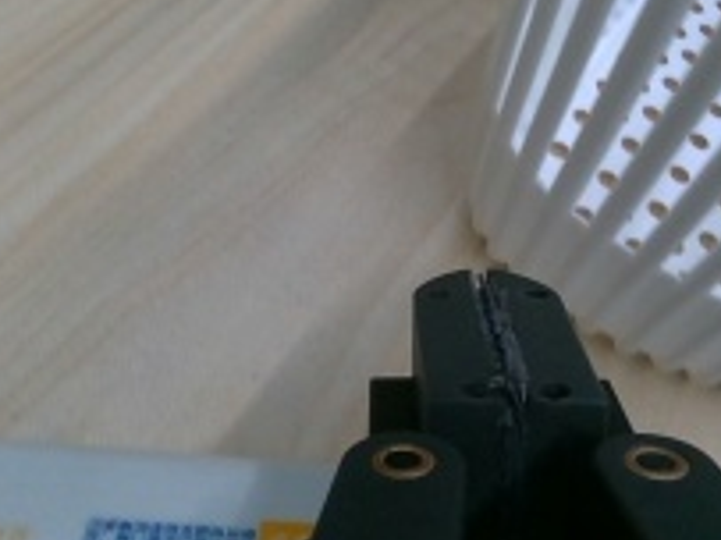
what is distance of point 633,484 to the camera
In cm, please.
6.6 centimetres
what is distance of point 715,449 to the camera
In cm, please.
13.4 centimetres
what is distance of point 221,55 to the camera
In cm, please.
16.7 centimetres
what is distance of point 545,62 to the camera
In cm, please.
10.6 centimetres
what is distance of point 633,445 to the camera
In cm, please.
7.1 centimetres
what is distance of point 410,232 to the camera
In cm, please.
15.0 centimetres
